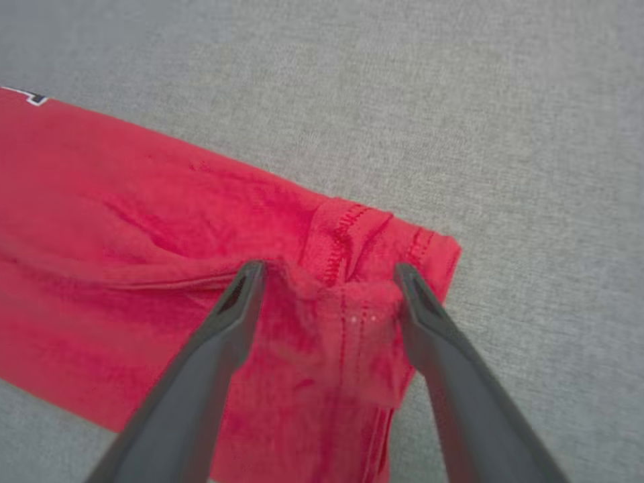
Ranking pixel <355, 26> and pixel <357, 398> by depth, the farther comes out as pixel <355, 26>.
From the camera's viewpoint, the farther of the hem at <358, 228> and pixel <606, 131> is pixel <606, 131>.
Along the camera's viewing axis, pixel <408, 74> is 6.8 in out.
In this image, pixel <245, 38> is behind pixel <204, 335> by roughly 4.6 in.
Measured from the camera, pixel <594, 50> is 6.7 in away.
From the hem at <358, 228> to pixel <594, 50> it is 6.5 in.
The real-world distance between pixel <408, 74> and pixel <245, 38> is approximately 3.9 in.
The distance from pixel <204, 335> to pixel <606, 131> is 7.6 in.
